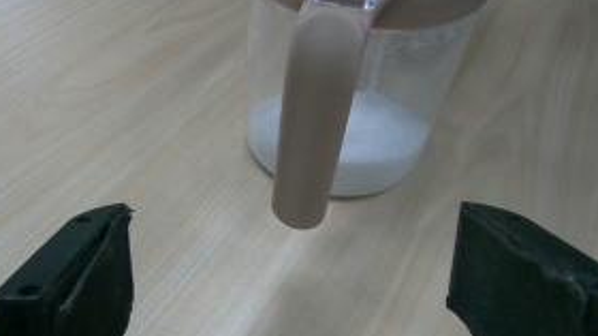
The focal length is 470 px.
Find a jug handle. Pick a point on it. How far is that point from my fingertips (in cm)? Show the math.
Where the fingertips would meet: at (296, 228), depth ≈ 11.4 cm
Jug handle: at (334, 26), depth ≈ 11.0 cm
Forward = object depth - fingertip depth = 11.0 - 11.4 = -0.4 cm
Right of the fingertips ≈ 0.9 cm
Down from the fingertips ≈ -4.8 cm
Straight-line distance = √(forward² + right² + down²) = √((-0.4)² + 0.9² + (-4.8)²) = 4.9 cm
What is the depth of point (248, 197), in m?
0.191
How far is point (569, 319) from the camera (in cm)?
6.5
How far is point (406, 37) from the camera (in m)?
0.135
